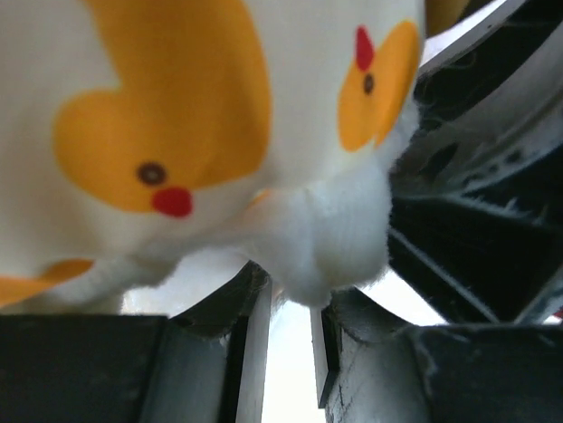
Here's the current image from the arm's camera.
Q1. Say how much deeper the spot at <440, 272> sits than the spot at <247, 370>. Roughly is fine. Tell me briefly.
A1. The spot at <440, 272> is 3 centimetres farther back.

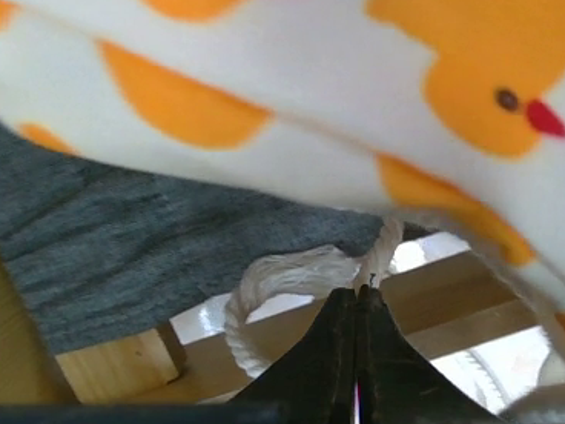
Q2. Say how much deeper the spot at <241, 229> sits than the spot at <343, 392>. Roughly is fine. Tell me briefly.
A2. The spot at <241, 229> is 10 centimetres farther back.

